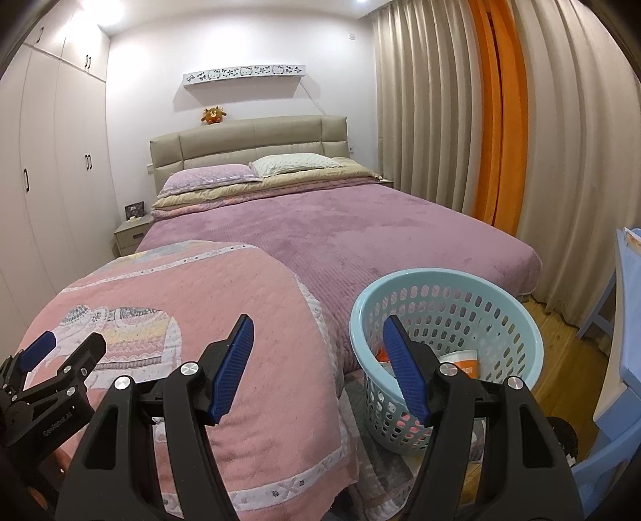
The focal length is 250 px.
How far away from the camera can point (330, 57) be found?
1.944 metres

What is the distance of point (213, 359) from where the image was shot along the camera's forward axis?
0.270ft

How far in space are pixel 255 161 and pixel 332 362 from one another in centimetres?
191.5

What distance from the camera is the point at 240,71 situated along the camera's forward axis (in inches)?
65.72

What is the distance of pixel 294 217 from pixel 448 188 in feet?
4.609

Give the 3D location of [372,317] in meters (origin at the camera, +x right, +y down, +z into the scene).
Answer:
(0.072, 0.079, 0.334)

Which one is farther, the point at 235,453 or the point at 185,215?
the point at 185,215

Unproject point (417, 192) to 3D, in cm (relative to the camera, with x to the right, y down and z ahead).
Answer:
(90.5, -64.1, 215.0)

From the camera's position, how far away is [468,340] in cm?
36.7

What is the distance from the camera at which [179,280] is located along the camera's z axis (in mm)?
343

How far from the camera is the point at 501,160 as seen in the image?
1.257m

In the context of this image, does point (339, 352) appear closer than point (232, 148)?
Yes

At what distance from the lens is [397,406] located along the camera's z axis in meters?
0.224

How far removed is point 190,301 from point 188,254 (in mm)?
151

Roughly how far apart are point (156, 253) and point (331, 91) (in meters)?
2.491

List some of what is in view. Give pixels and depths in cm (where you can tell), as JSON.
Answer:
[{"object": "bed", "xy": [360, 240], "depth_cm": 90.5}, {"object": "light blue perforated basket", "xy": [460, 296], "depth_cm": 36.8}, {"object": "blue chair", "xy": [617, 320]}]

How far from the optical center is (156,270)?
36.8 cm

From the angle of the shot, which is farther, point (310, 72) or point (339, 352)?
point (310, 72)
